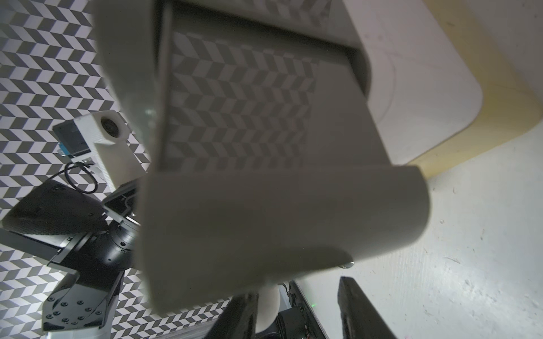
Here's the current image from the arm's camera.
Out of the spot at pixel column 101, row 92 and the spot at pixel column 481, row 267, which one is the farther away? spot at pixel column 101, row 92
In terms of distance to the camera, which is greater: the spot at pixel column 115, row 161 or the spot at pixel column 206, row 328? spot at pixel column 206, row 328
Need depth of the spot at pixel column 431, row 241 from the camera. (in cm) 17.7
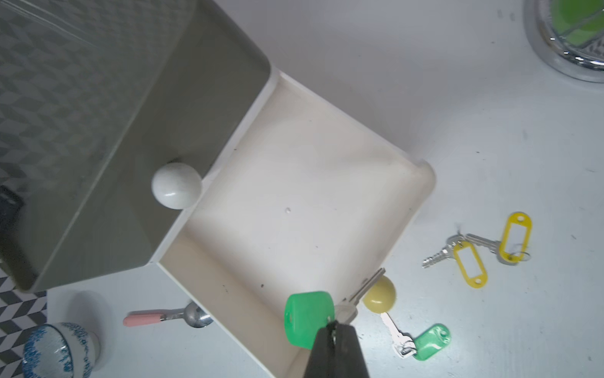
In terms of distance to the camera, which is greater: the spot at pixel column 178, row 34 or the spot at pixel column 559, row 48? spot at pixel column 559, row 48
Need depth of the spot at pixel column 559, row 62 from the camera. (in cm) 24.9
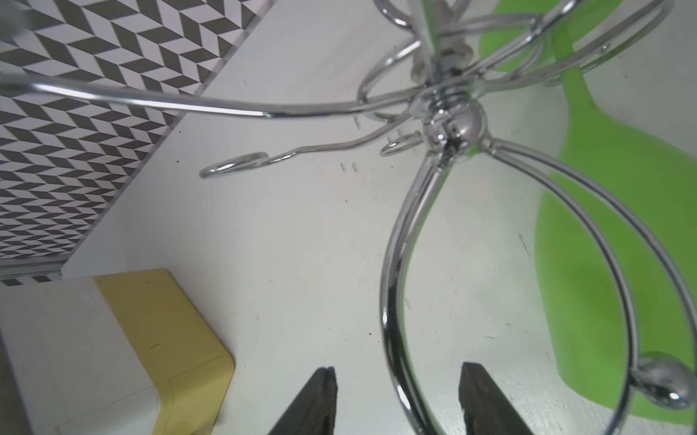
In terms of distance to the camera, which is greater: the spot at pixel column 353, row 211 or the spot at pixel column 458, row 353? spot at pixel column 353, row 211
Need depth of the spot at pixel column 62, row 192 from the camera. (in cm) 48.1
